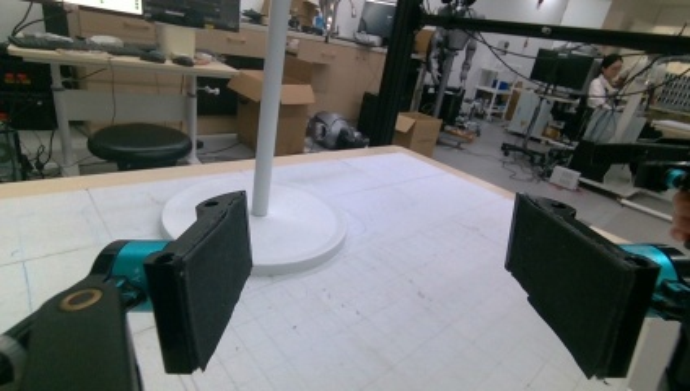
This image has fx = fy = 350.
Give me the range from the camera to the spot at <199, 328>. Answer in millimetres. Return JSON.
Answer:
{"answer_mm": 68}
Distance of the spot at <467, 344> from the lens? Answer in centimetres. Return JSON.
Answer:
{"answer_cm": 29.4}
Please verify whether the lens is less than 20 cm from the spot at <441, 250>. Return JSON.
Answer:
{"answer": false}
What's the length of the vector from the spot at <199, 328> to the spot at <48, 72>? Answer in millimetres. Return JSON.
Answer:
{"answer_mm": 2891}
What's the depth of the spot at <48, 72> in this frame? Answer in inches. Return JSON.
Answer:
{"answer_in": 85.6}
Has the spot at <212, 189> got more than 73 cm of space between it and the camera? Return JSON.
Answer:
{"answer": false}
